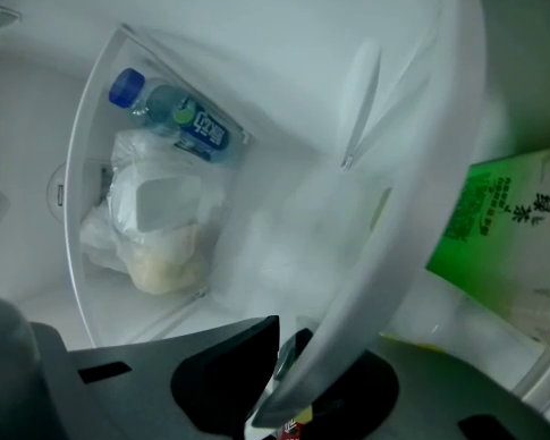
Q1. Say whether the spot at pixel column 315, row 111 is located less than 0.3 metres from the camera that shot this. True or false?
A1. True

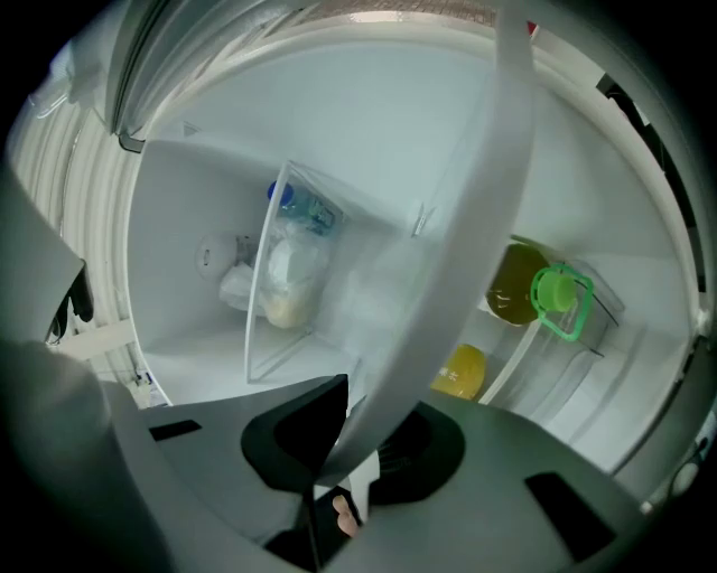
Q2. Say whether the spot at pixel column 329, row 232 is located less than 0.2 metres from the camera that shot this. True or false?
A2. False

